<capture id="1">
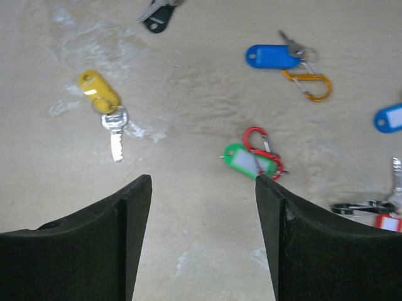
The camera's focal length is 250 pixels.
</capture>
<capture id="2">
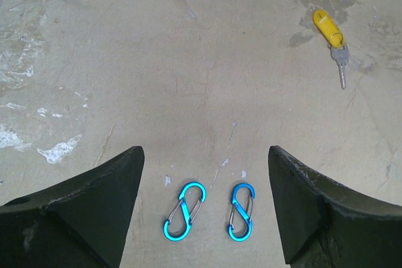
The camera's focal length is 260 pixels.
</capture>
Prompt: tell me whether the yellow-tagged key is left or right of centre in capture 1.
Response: left

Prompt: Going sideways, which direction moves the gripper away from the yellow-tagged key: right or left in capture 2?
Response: left

